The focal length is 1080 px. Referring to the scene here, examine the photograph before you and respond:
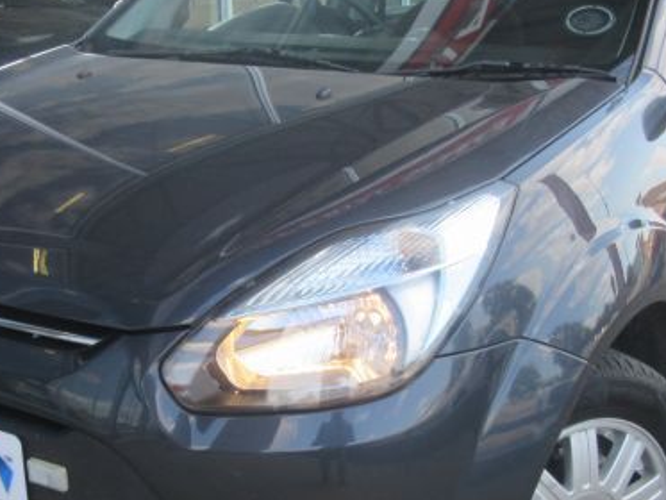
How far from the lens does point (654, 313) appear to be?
232cm

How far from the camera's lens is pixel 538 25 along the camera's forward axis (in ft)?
8.49

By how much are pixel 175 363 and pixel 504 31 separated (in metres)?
1.31

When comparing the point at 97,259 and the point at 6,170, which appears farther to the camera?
the point at 6,170

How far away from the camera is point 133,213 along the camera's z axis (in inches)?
76.1

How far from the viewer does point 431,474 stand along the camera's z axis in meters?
1.70

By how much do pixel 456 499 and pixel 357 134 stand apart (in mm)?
750

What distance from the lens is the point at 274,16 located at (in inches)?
120

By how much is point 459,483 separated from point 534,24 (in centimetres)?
128

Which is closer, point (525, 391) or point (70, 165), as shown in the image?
point (525, 391)

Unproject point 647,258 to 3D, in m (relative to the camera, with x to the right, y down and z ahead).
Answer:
(0.63, 0.02, 2.16)

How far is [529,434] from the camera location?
1800 mm

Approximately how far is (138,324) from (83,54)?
1475 mm

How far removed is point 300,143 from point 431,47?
642mm

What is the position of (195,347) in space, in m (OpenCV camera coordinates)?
(-0.22, 0.15, 1.70)

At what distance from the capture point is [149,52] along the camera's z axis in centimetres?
293

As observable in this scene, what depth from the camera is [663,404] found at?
215cm

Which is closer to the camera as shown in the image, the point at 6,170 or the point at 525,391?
the point at 525,391

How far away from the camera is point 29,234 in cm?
192

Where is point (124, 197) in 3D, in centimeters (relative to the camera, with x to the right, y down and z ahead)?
(-38, -9, 199)

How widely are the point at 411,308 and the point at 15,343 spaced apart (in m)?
0.67
